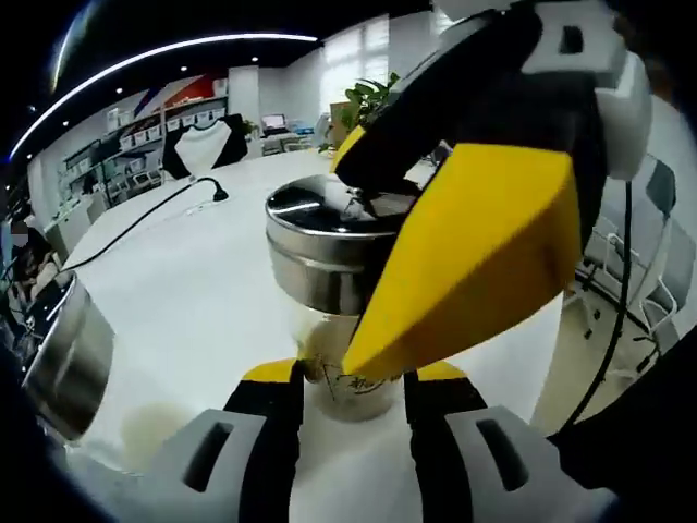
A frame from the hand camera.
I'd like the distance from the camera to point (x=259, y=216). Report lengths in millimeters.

354 millimeters

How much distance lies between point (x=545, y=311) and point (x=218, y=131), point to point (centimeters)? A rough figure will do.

132 centimeters

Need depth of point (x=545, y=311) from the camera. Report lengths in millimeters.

178 millimeters

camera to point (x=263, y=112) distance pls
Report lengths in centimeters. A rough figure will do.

392 centimeters

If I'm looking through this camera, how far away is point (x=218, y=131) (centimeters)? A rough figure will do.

86 centimeters

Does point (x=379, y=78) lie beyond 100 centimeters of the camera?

yes

